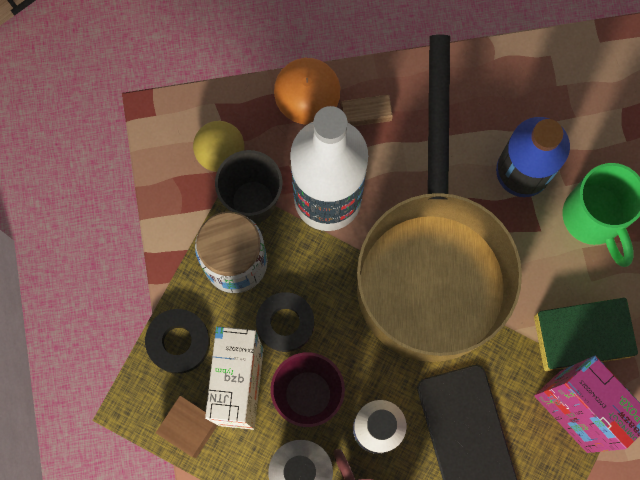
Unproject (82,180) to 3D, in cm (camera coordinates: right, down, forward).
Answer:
(-40.6, -10.2, 213.3)

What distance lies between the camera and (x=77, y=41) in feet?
7.152

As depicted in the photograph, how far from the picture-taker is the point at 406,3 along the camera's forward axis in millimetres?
2194

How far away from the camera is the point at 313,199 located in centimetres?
125.2

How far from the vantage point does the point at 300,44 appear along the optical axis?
7.150 ft

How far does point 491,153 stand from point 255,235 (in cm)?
30.9

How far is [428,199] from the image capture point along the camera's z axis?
4.314 feet

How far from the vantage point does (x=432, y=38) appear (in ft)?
4.295

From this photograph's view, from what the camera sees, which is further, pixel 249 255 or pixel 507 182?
pixel 507 182

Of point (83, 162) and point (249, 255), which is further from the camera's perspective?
point (83, 162)

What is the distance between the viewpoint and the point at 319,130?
110.4 cm

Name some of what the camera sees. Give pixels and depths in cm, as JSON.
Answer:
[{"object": "box", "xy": [592, 406], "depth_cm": 118.2}]

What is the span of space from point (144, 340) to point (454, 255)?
0.354m

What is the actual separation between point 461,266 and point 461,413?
162 mm

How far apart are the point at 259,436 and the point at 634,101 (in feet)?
1.862

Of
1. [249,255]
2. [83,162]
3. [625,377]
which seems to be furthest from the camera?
[83,162]

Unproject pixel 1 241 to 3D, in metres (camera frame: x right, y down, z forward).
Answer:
(-0.514, 0.002, 2.015)

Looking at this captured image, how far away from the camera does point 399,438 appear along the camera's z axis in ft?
4.167
